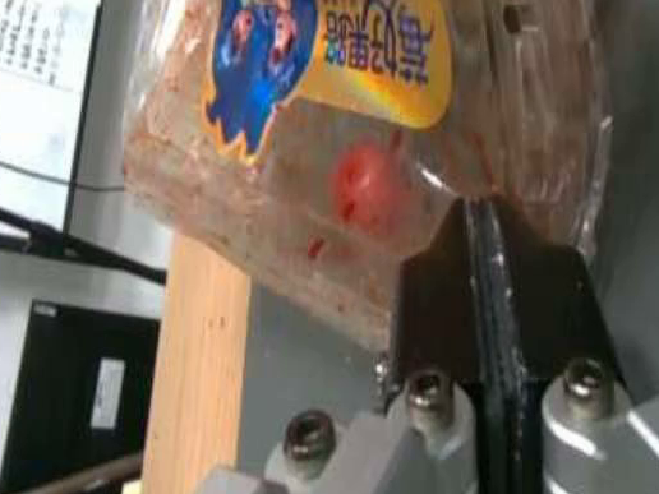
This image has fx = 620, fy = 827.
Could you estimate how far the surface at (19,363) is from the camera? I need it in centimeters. About 232.3 cm from the camera.
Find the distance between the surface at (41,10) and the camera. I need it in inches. The surface at (41,10) sits about 90.1 in away.
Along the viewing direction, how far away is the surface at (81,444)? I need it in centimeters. It's about 239.9 cm away.
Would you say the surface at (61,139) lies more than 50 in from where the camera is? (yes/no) yes
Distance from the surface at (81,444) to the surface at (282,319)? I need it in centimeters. ~235.7 cm
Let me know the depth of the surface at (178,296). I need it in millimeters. It's 482 mm away.
